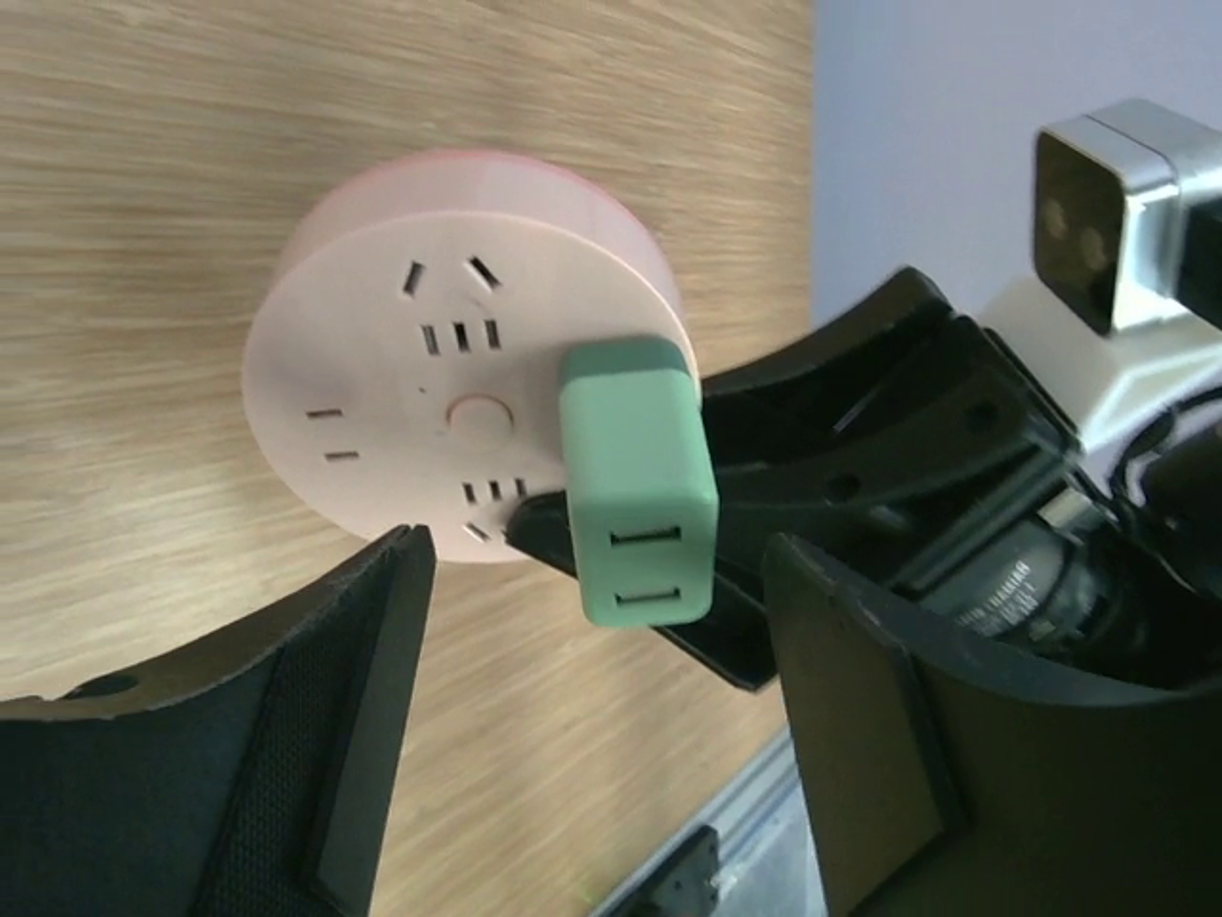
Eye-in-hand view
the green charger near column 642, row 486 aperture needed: 2.6 centimetres
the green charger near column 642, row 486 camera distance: 13.0 centimetres
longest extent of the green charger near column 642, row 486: 5.7 centimetres
